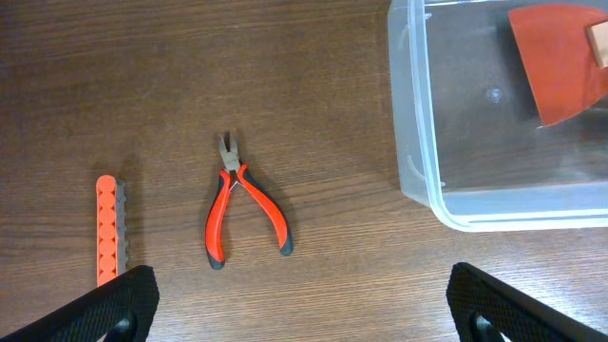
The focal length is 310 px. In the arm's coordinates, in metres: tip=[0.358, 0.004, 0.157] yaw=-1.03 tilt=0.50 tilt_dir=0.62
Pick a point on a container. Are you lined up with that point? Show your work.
Container: pixel (505, 174)
Spot straight below the gripper: (312, 219)
Offset right in the picture ≈ 0.164 m
Offset up in the picture ≈ 0.039 m
Picture right, in the arm's axes = (cos(yaw), sin(yaw)) = (cos(-1.03), sin(-1.03)) = (0.515, -0.857)
Picture up, in the arm's axes = (-sin(yaw), cos(yaw)) = (0.857, 0.515)
Move = offset right × picture right + offset up × picture up = 0.164 × (0.515, -0.857) + 0.039 × (0.857, 0.515) = (0.118, -0.120) m
New position = tip + move = (0.358, 0.004) + (0.118, -0.120) = (0.476, -0.116) m
Length of the move = √(0.118² + (-0.120)²) = 0.168 m
Lined up (within 0.02 m)? 0.168 ≥ 0.02, so no
